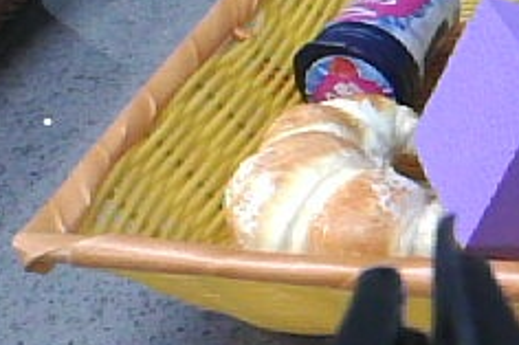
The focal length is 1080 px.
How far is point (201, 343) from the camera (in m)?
0.37
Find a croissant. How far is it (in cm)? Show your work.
Location: (328, 185)
Edge pixels: (232, 176), (410, 176)
Apparent span = 410 - 232 = 178 px
Physical span ≈ 5.9 cm
Distance from the camera = focal length * physical span / apparent span = 1080 * 5.9 / 178 = 35.8 cm
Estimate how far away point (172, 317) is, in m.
0.39
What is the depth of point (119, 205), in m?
0.35
